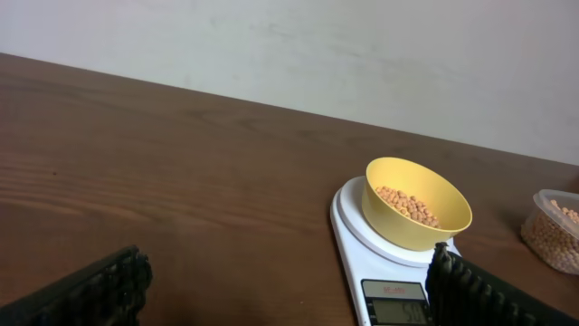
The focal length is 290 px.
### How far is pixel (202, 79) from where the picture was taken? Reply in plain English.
56.5 cm from the camera.

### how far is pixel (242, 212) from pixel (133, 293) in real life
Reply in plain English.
Looks like 25.2 cm.

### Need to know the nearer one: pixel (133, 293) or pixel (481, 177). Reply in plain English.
Should be pixel (133, 293).

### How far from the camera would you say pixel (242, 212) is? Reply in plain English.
33.8 cm.

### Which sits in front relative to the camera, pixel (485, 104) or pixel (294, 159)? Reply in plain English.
Pixel (294, 159) is the nearer one.

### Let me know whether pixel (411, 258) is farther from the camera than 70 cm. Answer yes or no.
no

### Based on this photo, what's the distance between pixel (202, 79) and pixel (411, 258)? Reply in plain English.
roughly 47.4 cm

